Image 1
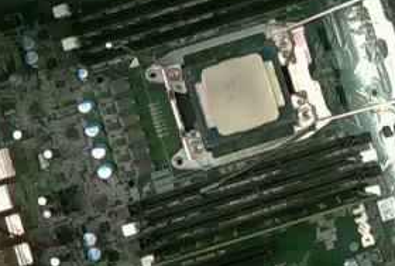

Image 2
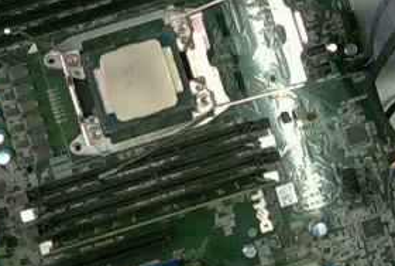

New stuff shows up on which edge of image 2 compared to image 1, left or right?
right
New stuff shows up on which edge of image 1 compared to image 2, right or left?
left
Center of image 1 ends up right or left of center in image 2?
left
